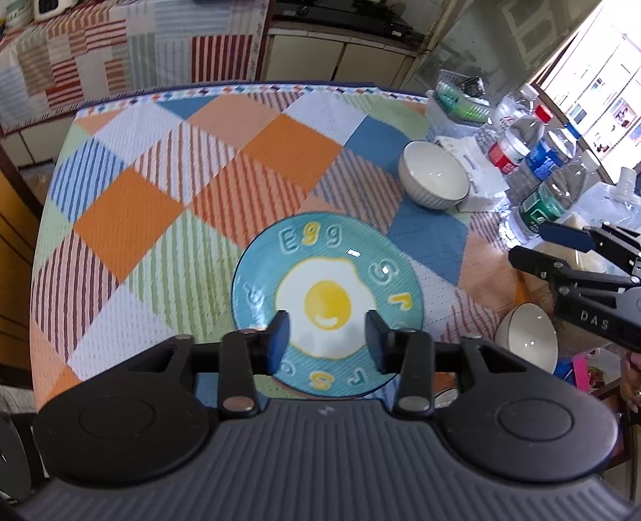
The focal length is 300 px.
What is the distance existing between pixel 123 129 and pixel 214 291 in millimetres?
324

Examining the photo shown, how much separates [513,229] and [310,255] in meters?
0.354

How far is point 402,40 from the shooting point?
115.6 cm

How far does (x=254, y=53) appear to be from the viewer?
1.020 meters

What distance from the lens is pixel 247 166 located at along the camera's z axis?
1.309 ft

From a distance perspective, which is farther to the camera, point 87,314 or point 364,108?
point 364,108

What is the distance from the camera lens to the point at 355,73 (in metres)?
1.252

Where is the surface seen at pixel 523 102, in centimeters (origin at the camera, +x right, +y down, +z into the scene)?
(35.6, -26.0, 39.8)

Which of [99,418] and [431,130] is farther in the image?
[431,130]

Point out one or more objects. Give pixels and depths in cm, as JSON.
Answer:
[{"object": "egg plate", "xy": [327, 301], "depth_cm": 31.1}, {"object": "counter", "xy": [132, 208], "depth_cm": 32.5}]

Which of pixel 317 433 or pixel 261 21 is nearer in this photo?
pixel 317 433

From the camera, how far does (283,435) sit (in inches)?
1.93

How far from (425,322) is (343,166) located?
255mm

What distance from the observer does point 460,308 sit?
0.372 metres

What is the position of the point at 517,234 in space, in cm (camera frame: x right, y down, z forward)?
(32.6, -2.4, 42.8)

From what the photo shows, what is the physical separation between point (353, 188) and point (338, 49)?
1043 millimetres

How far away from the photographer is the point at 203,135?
40.8 cm

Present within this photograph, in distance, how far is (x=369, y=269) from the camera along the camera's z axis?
0.340 metres
